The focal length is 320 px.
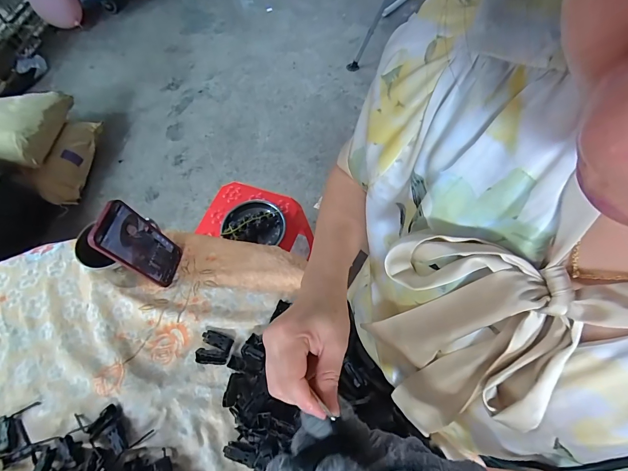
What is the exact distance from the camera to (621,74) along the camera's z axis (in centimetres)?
16.8

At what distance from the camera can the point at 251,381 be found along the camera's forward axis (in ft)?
1.573

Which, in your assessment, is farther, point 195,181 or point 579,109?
point 195,181

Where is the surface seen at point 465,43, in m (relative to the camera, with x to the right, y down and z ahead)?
(0.089, -0.114, 0.199)

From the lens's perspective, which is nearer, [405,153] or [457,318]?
[457,318]

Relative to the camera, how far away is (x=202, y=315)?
0.519m

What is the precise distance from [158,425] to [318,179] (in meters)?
1.400

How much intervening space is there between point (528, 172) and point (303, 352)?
0.620 feet

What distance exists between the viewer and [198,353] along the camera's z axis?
48.1 centimetres

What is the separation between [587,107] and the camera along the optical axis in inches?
6.87

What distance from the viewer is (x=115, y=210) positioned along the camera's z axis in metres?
0.459

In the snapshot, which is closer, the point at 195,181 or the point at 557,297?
the point at 557,297

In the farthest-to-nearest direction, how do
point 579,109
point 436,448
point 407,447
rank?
point 436,448 → point 407,447 → point 579,109

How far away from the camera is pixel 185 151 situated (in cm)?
185.6

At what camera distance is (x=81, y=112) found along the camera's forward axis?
7.413 feet

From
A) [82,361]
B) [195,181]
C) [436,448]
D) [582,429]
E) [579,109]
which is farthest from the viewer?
[195,181]

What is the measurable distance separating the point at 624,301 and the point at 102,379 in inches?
23.63

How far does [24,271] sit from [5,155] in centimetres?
135.2

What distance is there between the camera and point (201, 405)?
460 mm

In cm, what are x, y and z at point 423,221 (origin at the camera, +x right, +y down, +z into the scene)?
(8.1, -1.0, 24.5)

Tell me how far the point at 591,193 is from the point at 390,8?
2.810 m

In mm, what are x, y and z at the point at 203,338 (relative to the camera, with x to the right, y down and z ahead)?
(-177, 165, 506)

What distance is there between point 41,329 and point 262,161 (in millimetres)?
1346
